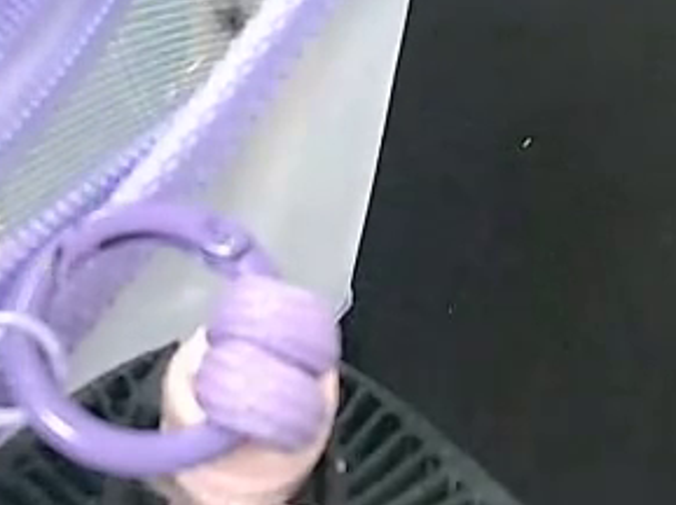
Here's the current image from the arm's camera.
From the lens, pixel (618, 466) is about 33.8 centimeters away.
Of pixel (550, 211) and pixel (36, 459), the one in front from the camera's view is pixel (36, 459).
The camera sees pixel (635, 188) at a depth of 36.2 centimeters.
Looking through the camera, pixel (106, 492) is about 10.7 centimeters away.
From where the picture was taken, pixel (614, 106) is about 36.7 centimeters away.
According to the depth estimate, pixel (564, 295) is 34.7 centimeters from the camera.
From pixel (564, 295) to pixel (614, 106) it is 7.2 centimeters.
